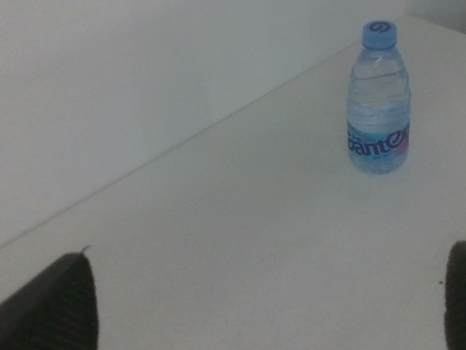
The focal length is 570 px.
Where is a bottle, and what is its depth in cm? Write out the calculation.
Location: (377, 105)
Endpoints: (348, 96), (409, 96)
Size in the image = 409 − 348 = 61 px
True size ≈ 5.9 cm
Depth = focal length × true size / size in the image = 570 × 5.9 / 61 = 55.1 cm
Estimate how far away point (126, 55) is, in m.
0.600
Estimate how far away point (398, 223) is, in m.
0.564
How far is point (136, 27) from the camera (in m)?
0.592
